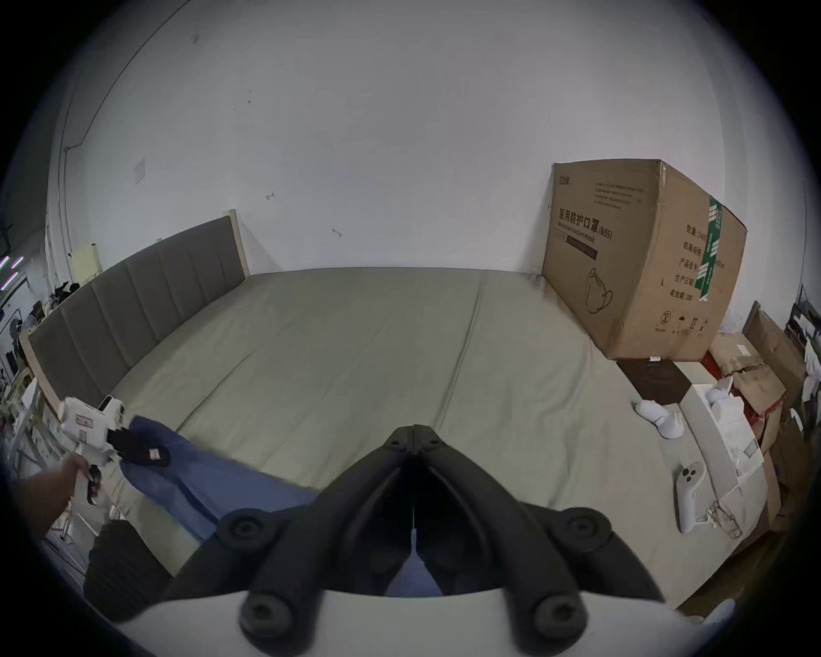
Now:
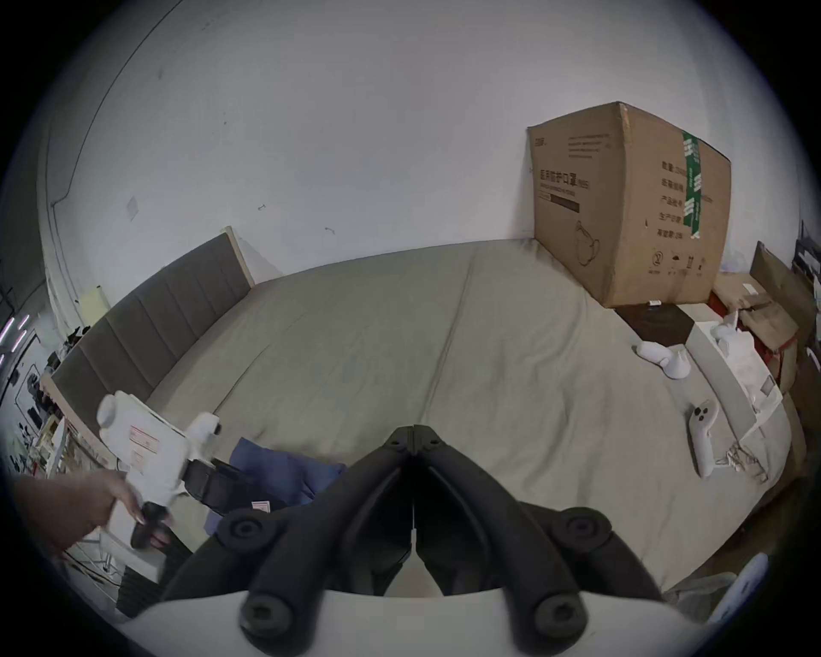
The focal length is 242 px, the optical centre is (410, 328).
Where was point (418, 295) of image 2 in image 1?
[423, 319]
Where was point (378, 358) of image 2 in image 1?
[379, 384]
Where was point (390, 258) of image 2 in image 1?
[395, 272]
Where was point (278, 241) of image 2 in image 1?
[282, 234]
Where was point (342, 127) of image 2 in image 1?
[370, 129]
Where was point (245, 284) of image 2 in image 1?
[240, 272]
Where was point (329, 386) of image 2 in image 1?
[323, 406]
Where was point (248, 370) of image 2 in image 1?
[233, 371]
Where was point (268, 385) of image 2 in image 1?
[254, 393]
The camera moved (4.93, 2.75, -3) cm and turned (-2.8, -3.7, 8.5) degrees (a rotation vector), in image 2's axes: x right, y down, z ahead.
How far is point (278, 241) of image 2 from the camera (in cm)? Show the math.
Same point in image 1: (282, 234)
Lens distortion: too large to triangulate
Depth ≈ 108.1 cm
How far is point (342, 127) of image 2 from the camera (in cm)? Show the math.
Same point in image 1: (370, 129)
Lens distortion: too large to triangulate
Depth ≈ 75.4 cm
